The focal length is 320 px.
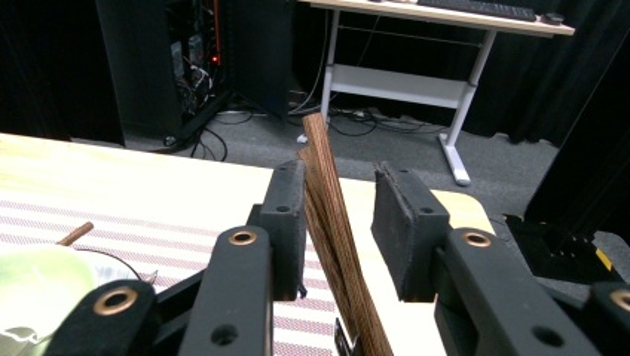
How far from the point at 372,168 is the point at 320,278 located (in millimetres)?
1336

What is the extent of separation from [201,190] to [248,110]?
1.67 metres

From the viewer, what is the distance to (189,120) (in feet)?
5.33

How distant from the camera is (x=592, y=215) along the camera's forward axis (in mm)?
1089

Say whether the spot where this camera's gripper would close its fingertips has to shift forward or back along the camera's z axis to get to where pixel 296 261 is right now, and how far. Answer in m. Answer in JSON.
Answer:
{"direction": "back", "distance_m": 0.033}

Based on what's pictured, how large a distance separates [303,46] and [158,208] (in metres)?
1.67

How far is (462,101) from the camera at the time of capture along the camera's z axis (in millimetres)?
1661

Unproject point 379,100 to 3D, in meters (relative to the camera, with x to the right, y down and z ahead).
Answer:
(0.423, -0.503, 2.079)

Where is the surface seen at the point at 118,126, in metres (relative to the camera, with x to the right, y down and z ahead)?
(-0.795, -0.209, 1.303)

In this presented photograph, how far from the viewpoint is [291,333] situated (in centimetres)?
27.7

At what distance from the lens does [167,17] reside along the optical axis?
128.8 cm

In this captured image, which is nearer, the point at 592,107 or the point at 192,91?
the point at 592,107

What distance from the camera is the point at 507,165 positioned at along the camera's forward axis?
1754 millimetres

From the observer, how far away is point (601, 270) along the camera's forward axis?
1177 millimetres

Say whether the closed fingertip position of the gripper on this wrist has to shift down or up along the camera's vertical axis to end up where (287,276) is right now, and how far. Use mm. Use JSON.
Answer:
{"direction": "down", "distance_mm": 18}

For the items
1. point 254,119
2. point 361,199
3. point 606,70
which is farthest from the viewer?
point 254,119

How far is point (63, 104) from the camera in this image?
1.26 metres

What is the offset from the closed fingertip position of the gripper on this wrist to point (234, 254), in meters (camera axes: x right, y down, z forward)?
(-0.025, 0.009, -0.046)

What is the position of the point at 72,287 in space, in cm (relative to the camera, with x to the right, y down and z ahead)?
(-18.4, 8.3, 24.4)

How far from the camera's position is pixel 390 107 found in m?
2.10

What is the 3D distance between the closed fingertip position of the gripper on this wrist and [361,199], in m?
0.32

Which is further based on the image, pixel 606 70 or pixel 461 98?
pixel 461 98

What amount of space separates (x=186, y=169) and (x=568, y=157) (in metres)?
1.20

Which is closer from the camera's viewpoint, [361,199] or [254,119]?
[361,199]

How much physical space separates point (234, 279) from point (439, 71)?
193.8 centimetres

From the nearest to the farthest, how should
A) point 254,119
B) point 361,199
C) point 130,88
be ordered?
1. point 361,199
2. point 130,88
3. point 254,119

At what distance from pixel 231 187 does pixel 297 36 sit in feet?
5.31
